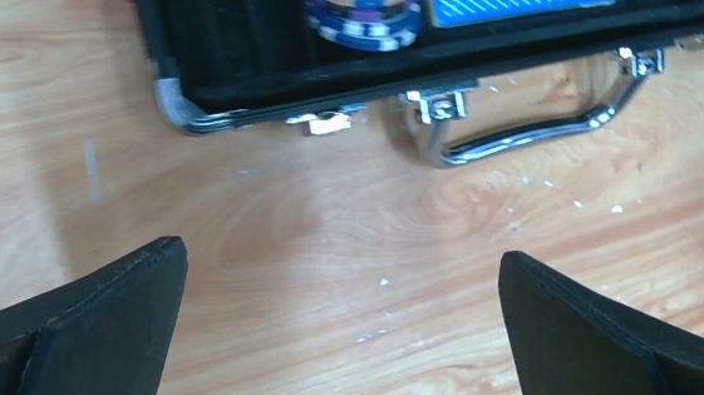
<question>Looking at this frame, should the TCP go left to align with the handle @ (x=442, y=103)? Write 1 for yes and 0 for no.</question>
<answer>0</answer>
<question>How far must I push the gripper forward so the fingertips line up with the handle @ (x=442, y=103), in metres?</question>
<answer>0.072</answer>
